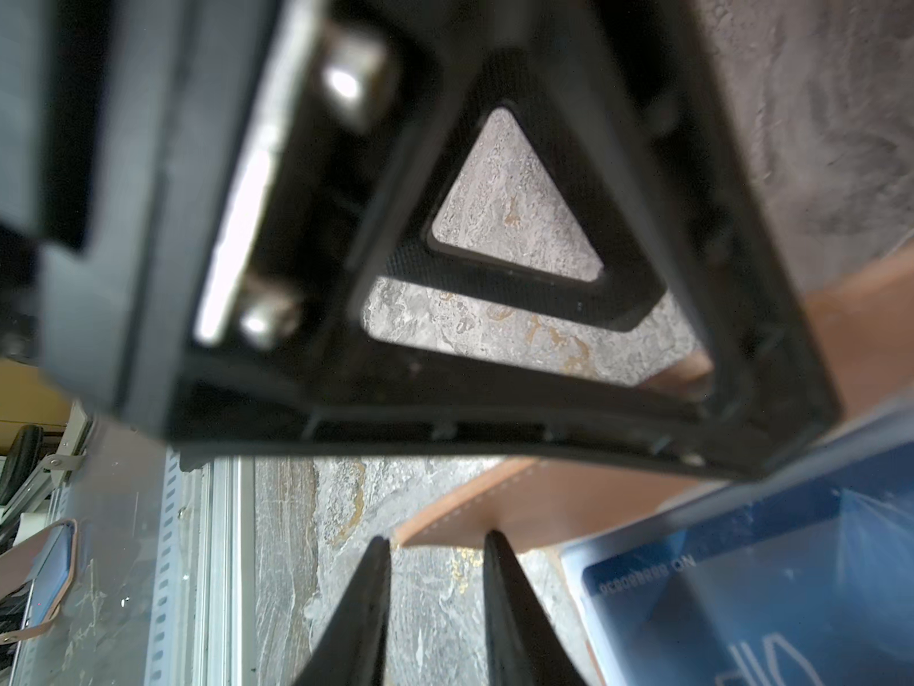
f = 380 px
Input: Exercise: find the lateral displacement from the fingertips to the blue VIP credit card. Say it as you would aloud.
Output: Right: nine centimetres.
